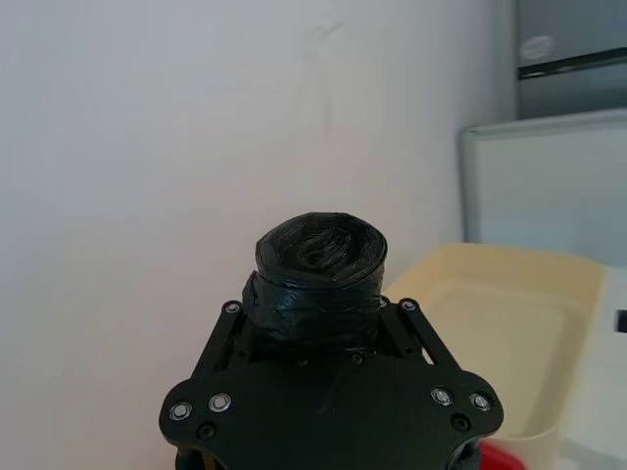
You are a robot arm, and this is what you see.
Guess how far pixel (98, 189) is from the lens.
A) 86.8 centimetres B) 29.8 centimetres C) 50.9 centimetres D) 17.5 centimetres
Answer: B
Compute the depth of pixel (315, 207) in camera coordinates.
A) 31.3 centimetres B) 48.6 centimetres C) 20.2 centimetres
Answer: B
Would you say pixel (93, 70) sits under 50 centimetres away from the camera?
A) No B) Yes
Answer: B
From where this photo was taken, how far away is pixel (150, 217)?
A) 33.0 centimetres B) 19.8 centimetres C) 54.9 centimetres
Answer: A
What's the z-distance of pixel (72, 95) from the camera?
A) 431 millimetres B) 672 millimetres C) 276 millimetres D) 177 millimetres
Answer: C
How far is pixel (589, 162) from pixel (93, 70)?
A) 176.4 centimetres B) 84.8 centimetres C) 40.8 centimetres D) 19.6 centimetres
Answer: B
